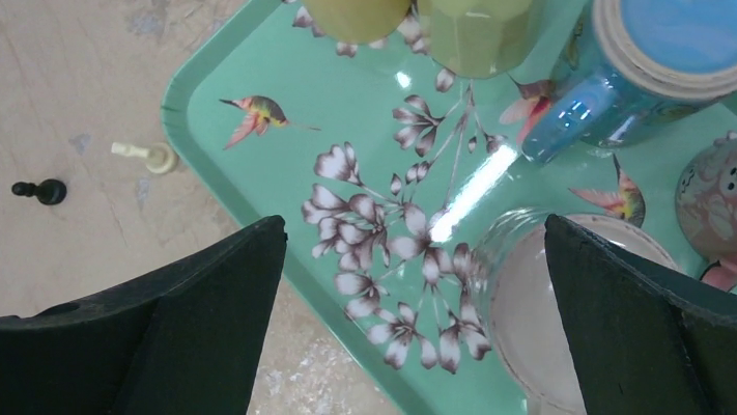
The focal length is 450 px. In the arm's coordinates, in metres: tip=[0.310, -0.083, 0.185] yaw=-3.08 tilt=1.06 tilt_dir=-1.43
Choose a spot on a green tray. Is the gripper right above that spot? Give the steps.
Green tray: pixel (409, 165)
Going straight down, the gripper lands at: (450, 268)
Gap right in the picture ≈ -0.027 m
Gap up in the picture ≈ 0.072 m
Picture right, in the arm's axes = (cos(yaw), sin(yaw)) = (cos(-3.08), sin(-3.08)) = (-0.998, -0.062)
Picture up, in the arm's axes = (-sin(yaw), cos(yaw)) = (0.062, -0.998)
Move = gap right × picture right + gap up × picture up = -0.027 × (-0.998, -0.062) + 0.072 × (0.062, -0.998) = (0.031, -0.070) m
Goal = tip + move = (0.310, -0.083) + (0.031, -0.070) = (0.341, -0.153) m
Length of the move = √(0.031² + (-0.070)²) = 0.077 m
Lined up (within 0.02 m)? 0.077 ≥ 0.02, so no
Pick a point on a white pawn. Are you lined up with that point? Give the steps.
White pawn: pixel (160, 158)
Going straight down, the gripper lands at: (450, 268)
Gap right in the picture ≈ -0.212 m
Gap up in the picture ≈ 0.081 m
Picture right, in the arm's axes = (cos(yaw), sin(yaw)) = (cos(-3.08), sin(-3.08)) = (-0.998, -0.062)
Picture up, in the arm's axes = (-sin(yaw), cos(yaw)) = (0.062, -0.998)
Move = gap right × picture right + gap up × picture up = -0.212 × (-0.998, -0.062) + 0.081 × (0.062, -0.998) = (0.217, -0.068) m
Goal = tip + move = (0.310, -0.083) + (0.217, -0.068) = (0.527, -0.151) m
Length of the move = √(0.217² + (-0.068)²) = 0.227 m
Lined up (within 0.02 m)? 0.227 ≥ 0.02, so no
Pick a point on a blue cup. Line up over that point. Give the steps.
Blue cup: pixel (687, 4)
Going straight down, the gripper lands at: (450, 268)
Gap right in the picture ≈ 0.119 m
Gap up in the picture ≈ 0.111 m
Picture right, in the arm's axes = (cos(yaw), sin(yaw)) = (cos(-3.08), sin(-3.08)) = (-0.998, -0.062)
Picture up, in the arm's axes = (-sin(yaw), cos(yaw)) = (0.062, -0.998)
Move = gap right × picture right + gap up × picture up = 0.119 × (-0.998, -0.062) + 0.111 × (0.062, -0.998) = (-0.112, -0.118) m
Goal = tip + move = (0.310, -0.083) + (-0.112, -0.118) = (0.198, -0.201) m
Length of the move = √((-0.112)² + (-0.118)²) = 0.163 m
Lined up already (within 0.02 m)? 0.163 ≥ 0.02, so no
